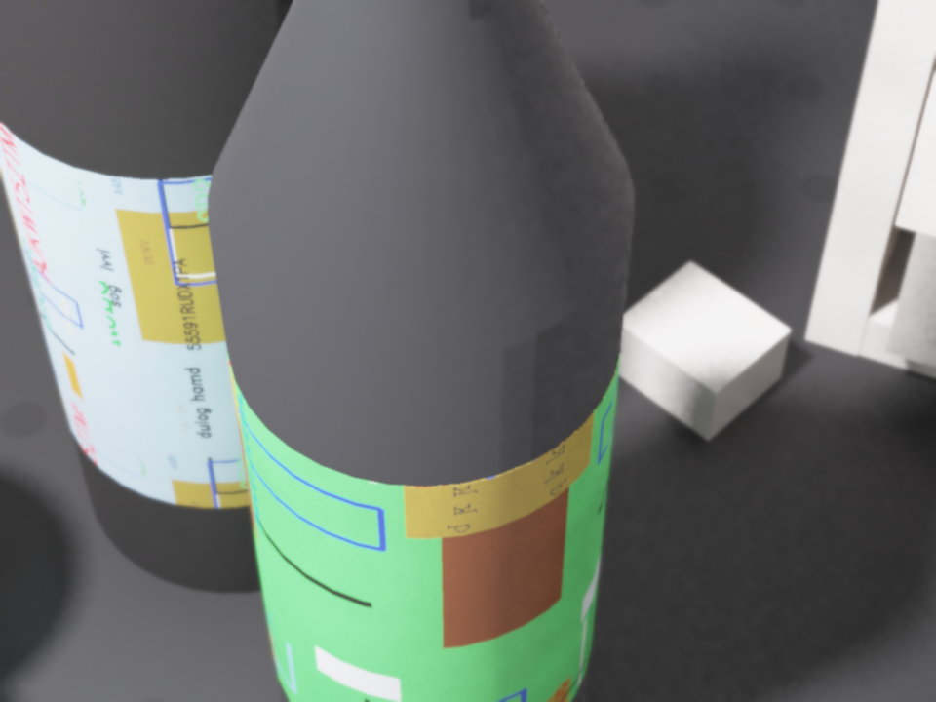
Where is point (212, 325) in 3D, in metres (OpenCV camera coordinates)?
(-0.057, -0.006, 0.409)

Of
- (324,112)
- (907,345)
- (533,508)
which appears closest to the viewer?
(324,112)

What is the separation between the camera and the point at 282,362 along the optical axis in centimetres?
31.7

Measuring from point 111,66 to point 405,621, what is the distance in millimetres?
122

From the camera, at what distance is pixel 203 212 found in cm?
38.2

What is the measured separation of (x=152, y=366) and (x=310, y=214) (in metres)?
0.134

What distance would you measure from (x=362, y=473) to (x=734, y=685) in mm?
181

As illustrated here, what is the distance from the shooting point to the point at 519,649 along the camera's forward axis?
0.384 m

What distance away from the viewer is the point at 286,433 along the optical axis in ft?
1.094

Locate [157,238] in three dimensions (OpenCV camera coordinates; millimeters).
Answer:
(-65, -24, 386)

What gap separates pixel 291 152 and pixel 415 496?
0.235 ft

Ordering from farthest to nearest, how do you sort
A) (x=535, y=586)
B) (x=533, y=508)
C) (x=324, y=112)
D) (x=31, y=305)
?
(x=31, y=305), (x=535, y=586), (x=533, y=508), (x=324, y=112)

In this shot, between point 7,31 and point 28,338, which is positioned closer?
point 7,31

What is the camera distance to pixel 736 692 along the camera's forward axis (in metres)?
0.473

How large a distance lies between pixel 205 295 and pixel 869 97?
0.606 ft

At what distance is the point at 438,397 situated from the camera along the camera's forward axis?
0.311m

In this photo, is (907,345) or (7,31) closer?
(7,31)

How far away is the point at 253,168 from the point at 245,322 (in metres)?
0.029

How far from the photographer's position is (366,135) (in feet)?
0.941

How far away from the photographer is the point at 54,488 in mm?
514

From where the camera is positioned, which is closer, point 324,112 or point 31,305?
point 324,112

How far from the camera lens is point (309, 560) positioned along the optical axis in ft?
1.189

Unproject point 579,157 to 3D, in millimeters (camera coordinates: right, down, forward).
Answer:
(18, -32, 305)
